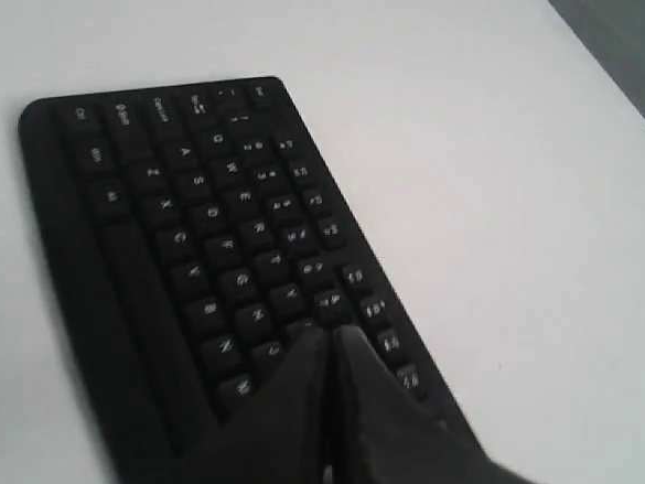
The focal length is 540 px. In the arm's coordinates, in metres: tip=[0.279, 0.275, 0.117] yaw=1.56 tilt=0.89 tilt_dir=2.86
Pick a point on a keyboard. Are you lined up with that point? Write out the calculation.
Keyboard: pixel (202, 236)
Going straight down, the gripper lands at: (221, 460)
Gap right in the image ~ -0.021 m
Gap up in the image ~ 0.093 m
Image right, in the arm's axes = (cos(yaw), sin(yaw)) = (cos(1.56), sin(1.56)) = (0.011, 1.000)
Image up, in the arm's axes = (-sin(yaw), cos(yaw)) = (-1.000, 0.011)
Move = gap right * image right + gap up * image up = -0.021 * (0.011, 1.000) + 0.093 * (-1.000, 0.011) = (-0.093, -0.020) m
Goal = tip + move = (0.279, 0.275) + (-0.093, -0.020) = (0.186, 0.255) m
Distance to move = sqrt((-0.093)**2 + (-0.020)**2) = 0.095 m
Lined up (within 0.02 m)? 0.095 >= 0.02, so no
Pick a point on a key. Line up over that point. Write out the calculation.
Key: pixel (108, 201)
Going straight down, the gripper lands at: (221, 460)
Gap right in the image ~ -0.063 m
Gap up in the image ~ 0.103 m
Image right, in the arm's axes = (cos(yaw), sin(yaw)) = (cos(1.56), sin(1.56)) = (0.011, 1.000)
Image up, in the arm's axes = (-sin(yaw), cos(yaw)) = (-1.000, 0.011)
Move = gap right * image right + gap up * image up = -0.063 * (0.011, 1.000) + 0.103 * (-1.000, 0.011) = (-0.104, -0.062) m
Goal = tip + move = (0.279, 0.275) + (-0.104, -0.062) = (0.175, 0.213) m
Distance to move = sqrt((-0.104)**2 + (-0.062)**2) = 0.121 m
Lined up to begin with (within 0.02 m)? 0.121 >= 0.02, so no
